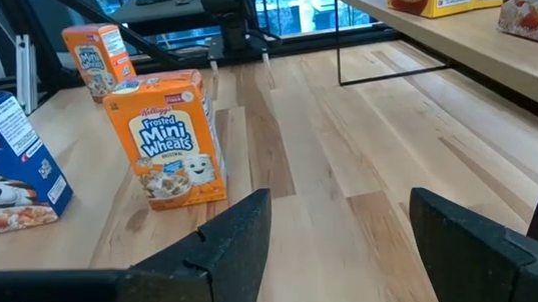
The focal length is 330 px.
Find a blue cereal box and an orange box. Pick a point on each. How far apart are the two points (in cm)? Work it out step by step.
Blue cereal box: at (30, 193), depth ≈ 29.3 cm
Orange box: at (157, 104), depth ≈ 26.4 cm
Offset in the image plane ≈ 15.2 cm
Depth offset = 29.3 - 26.4 = 2.9 cm
Distance = √(offset in the image plane² + depth offset²) = √(15.2² + 2.9²) = 15.5 cm
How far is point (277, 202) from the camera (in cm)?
31.6
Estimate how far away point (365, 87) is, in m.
0.534
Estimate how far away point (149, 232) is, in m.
0.296
